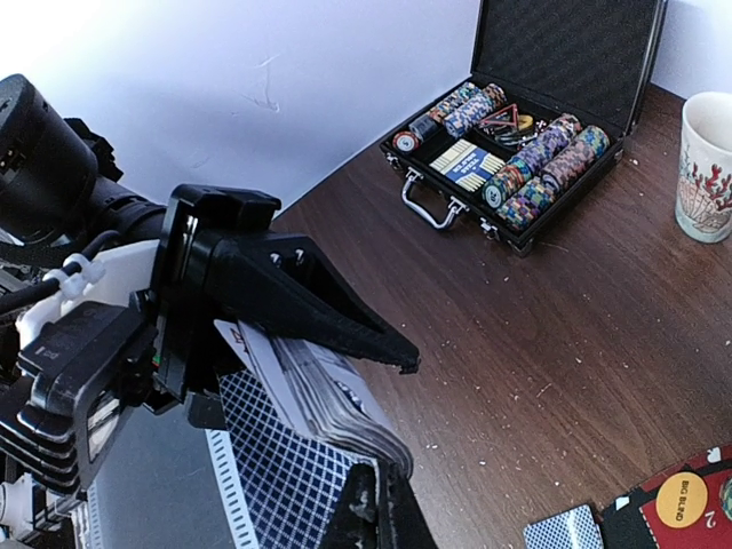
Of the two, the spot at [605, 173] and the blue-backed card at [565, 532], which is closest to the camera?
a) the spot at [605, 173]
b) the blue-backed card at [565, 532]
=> b
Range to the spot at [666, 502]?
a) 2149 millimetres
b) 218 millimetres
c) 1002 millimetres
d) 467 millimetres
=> b
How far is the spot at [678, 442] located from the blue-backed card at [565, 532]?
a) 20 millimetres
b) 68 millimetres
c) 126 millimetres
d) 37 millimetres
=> c
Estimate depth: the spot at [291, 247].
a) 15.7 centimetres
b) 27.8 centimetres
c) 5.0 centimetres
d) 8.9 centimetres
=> a
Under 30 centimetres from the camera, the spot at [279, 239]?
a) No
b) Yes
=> b
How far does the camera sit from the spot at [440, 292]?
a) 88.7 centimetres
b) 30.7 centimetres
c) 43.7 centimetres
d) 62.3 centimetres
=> c
